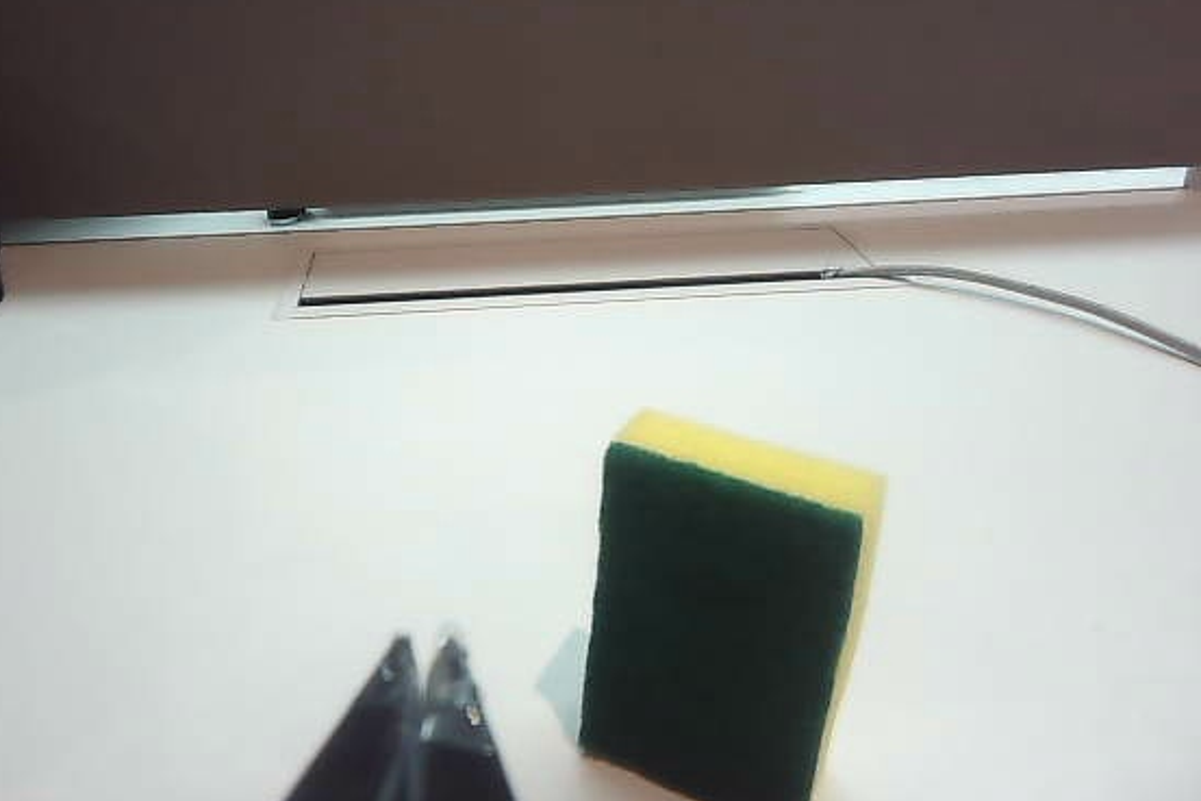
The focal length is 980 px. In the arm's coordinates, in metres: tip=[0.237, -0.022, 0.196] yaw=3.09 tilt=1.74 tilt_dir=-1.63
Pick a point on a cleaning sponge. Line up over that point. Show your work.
Cleaning sponge: pixel (735, 556)
Where the gripper would land: below the image
Error right in the image: about 0.064 m
Error up in the image: about 0.151 m
Image right, in the arm's axes = (cos(yaw), sin(yaw)) = (cos(3.09), sin(3.09)) = (-0.999, 0.052)
Image up, in the arm's axes = (-sin(yaw), cos(yaw)) = (-0.052, -0.999)
Move = error right * image right + error up * image up = 0.064 * (-0.999, 0.052) + 0.151 * (-0.052, -0.999) = (-0.072, -0.148) m
Target = tip + move = (0.237, -0.022) + (-0.072, -0.148) = (0.165, -0.170) m
Distance to move = sqrt((-0.072)^2 + (-0.148)^2) = 0.165 m
Lined up to begin with (within 0.02 m)? 0.165 >= 0.02, so no
